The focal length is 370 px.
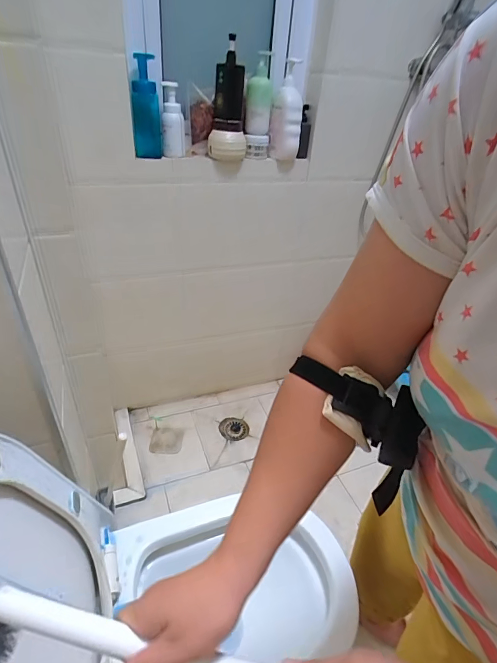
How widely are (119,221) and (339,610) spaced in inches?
46.41

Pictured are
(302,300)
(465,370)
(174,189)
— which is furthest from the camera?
(302,300)

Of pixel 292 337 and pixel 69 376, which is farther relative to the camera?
pixel 292 337

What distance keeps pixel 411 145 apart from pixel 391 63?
133.0 cm

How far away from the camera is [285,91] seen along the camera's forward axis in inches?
44.20

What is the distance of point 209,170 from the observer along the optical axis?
3.786ft

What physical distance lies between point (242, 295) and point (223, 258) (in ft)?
0.541

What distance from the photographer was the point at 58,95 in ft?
2.664

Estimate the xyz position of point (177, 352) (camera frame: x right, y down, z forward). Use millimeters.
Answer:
(-292, 86, 1518)

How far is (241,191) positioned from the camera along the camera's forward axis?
49.02 inches

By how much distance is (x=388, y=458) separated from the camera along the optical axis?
31.3 centimetres

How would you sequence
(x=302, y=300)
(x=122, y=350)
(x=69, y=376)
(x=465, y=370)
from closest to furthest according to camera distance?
1. (x=465, y=370)
2. (x=69, y=376)
3. (x=122, y=350)
4. (x=302, y=300)

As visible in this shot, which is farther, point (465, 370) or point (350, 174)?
point (350, 174)

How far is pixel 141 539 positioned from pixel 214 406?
898 millimetres

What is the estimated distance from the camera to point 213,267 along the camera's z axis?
1.355 m

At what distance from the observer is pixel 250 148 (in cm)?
117.3

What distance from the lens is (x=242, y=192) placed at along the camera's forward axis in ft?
4.097

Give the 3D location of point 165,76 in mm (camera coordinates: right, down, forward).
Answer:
(-226, -692, 1002)

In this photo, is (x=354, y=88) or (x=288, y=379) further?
(x=354, y=88)

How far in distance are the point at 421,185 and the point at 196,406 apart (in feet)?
4.885

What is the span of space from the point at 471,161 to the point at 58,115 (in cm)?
94.6

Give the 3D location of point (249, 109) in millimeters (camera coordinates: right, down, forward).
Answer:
(4, -671, 1116)

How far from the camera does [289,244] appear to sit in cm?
143.2
